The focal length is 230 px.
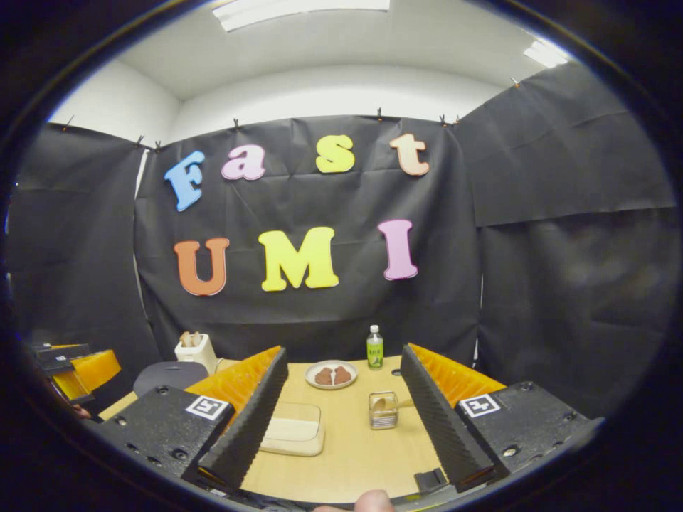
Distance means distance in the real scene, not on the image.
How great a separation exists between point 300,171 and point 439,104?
3.841 ft

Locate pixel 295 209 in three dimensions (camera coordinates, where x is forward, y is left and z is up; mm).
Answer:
(1043, 215, 249)

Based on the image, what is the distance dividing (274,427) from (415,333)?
0.81m

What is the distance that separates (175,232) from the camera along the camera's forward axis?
92.5 centimetres

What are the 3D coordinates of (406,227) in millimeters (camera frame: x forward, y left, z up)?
(1060, -311, 157)

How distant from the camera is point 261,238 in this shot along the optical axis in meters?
1.01

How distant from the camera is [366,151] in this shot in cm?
109.8

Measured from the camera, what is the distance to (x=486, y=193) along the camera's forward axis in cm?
95.4

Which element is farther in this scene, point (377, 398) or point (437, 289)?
point (437, 289)

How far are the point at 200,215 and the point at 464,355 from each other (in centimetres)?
162.2

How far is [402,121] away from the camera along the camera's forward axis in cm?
113.0

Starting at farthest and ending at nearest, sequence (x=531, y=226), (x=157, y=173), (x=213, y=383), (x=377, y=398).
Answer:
(x=157, y=173) > (x=531, y=226) > (x=377, y=398) > (x=213, y=383)

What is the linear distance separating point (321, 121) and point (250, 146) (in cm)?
43.1

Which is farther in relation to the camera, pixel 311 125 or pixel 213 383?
pixel 311 125

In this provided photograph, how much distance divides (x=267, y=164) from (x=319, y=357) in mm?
1102

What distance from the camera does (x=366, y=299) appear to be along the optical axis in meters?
1.02

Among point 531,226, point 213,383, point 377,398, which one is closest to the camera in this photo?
point 213,383

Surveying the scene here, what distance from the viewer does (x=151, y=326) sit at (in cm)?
78.9

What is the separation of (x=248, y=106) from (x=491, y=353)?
6.898 feet

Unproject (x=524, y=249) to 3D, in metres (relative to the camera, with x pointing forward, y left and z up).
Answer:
(0.745, -0.779, 0.038)

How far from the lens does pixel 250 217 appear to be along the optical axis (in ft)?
3.30

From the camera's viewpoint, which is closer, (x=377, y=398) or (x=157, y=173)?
(x=377, y=398)

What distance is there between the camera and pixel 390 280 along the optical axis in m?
1.04
